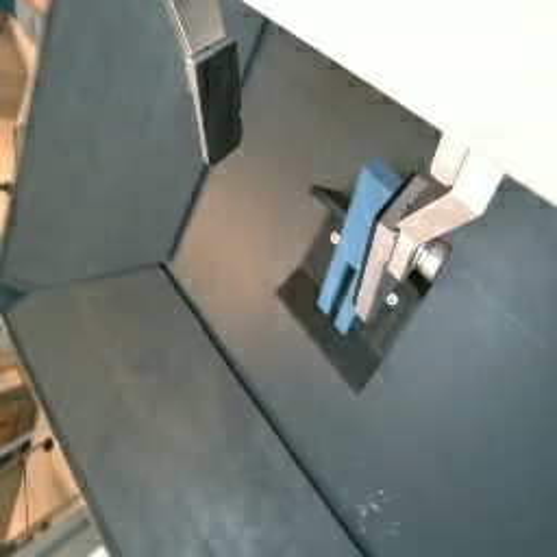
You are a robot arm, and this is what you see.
Q: What's the distance from my viewpoint to the spot at (x=114, y=101)? Measure in meters. Just the number.
A: 0.411
Q: For this image, is the spot at (x=51, y=316) less than 0.2 m away from the camera? Reply YES or NO.
A: NO
Q: Along the viewing direction, how far away is the spot at (x=151, y=68)? Measure in meters. Just the number.
A: 0.401
Q: How much distance lies between the spot at (x=151, y=68) and the spot at (x=192, y=353), point to point? Measure in meters. Just the number.
A: 0.274
